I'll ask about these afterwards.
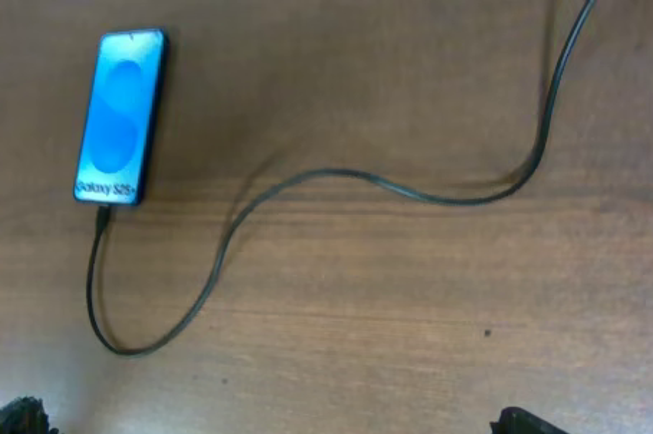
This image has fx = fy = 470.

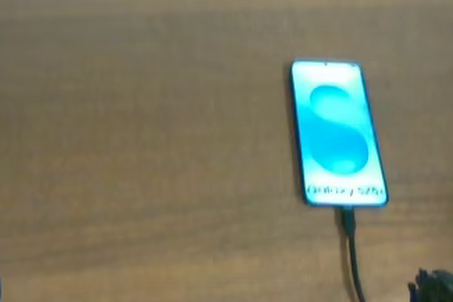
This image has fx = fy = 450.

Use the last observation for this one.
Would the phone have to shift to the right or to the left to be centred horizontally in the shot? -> left
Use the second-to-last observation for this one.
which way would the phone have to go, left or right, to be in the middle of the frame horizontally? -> right
